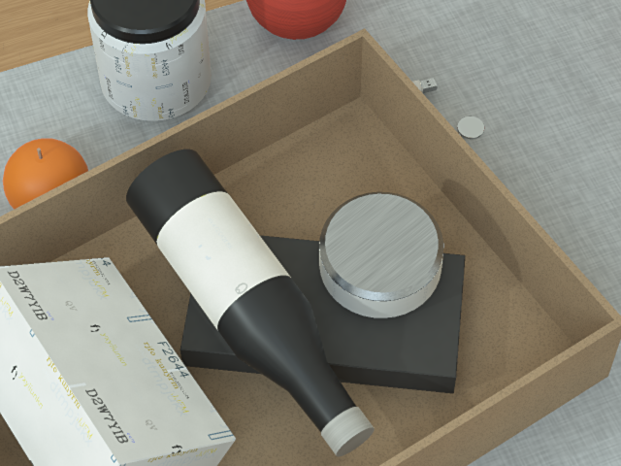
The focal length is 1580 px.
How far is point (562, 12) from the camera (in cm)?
127.0
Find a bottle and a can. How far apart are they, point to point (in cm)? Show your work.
Bottle: pixel (244, 289), depth ≈ 102.4 cm
Can: pixel (380, 254), depth ≈ 106.7 cm
Difference across the image ≈ 9.4 cm
Depth difference = 106.7 − 102.4 = 4.3 cm
Straight-line distance = √(difference across the image² + depth difference²) = √(9.4² + 4.3²) = 10.3 cm
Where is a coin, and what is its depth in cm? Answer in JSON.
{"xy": [471, 127], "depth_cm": 120.4}
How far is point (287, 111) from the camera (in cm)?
117.4
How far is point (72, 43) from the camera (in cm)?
234.3
